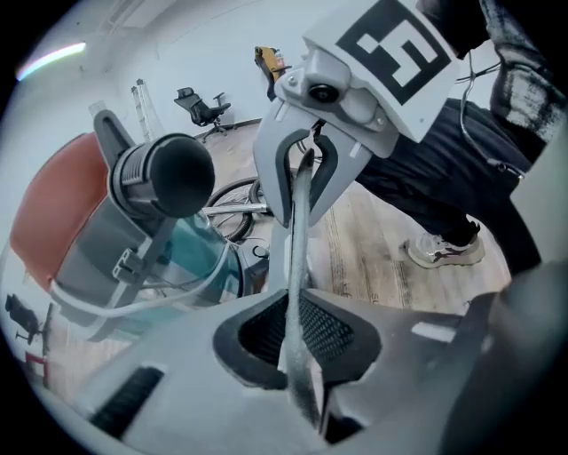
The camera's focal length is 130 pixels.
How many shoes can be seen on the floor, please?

There is one shoe visible on the floor.

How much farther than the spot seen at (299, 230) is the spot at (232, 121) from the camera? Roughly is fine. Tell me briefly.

1.99 metres farther.

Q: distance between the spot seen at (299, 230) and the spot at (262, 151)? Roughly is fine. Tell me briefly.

roughly 0.08 metres

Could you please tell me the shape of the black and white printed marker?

The black and white printed marker is square.

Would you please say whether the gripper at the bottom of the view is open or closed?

It is closed around a thin, greyish strip.

